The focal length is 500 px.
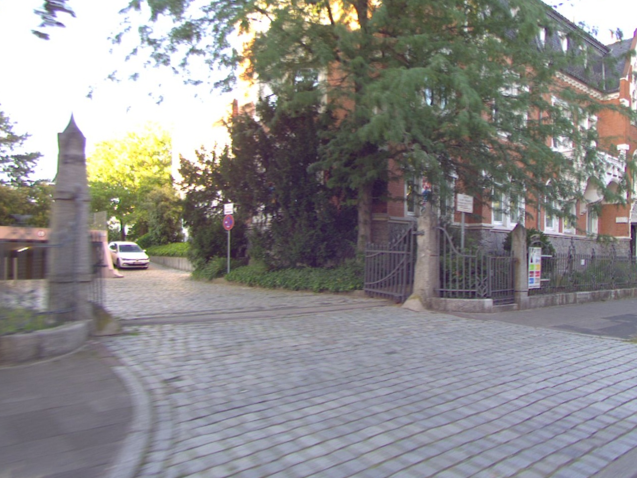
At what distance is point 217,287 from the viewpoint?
16.1 metres

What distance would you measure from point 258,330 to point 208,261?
15491 mm

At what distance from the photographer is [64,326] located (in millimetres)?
5865

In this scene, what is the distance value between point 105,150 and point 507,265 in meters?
52.3

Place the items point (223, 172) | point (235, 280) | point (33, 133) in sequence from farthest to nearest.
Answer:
point (33, 133)
point (235, 280)
point (223, 172)

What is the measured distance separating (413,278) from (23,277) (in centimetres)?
826

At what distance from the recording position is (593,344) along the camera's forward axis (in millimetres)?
7548

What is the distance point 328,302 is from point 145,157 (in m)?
45.7

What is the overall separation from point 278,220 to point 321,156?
111 inches

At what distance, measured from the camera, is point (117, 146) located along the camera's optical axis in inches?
2060

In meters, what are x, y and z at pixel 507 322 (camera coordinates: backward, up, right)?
(-9.43, -1.53, 3.62)

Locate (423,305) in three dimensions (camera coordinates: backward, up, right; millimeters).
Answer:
(-11034, -1431, 2344)

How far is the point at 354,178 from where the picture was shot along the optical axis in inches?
528

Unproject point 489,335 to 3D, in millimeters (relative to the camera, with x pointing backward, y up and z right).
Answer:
(-7987, -1504, 2779)

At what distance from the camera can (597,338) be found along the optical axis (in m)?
8.03

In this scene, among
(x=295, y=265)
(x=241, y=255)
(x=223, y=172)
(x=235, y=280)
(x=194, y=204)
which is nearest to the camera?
(x=223, y=172)

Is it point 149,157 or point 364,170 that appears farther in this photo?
point 149,157

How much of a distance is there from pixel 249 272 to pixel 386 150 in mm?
6975

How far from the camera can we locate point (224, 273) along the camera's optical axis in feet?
64.9

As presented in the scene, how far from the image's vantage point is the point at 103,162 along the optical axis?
5020cm

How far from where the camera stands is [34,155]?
41765 millimetres

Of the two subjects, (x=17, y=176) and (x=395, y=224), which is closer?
(x=395, y=224)

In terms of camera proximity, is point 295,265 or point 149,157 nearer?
point 295,265
